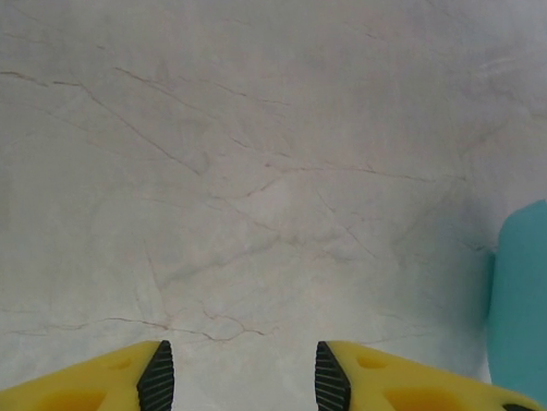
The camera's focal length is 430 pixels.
Please report the distance between the lens and the spot at pixel 511,403. [centimeters] Reply in plain English.
Answer: The camera is 6.6 centimetres from the spot at pixel 511,403.
Please report the distance between the lens and the spot at pixel 166,309. [centimeters] Reply in plain English.
Answer: The camera is 17.8 centimetres from the spot at pixel 166,309.
Please report the distance between the lens and the spot at pixel 108,68. [centimeters] Reply in plain English.
Answer: The camera is 16.4 centimetres from the spot at pixel 108,68.
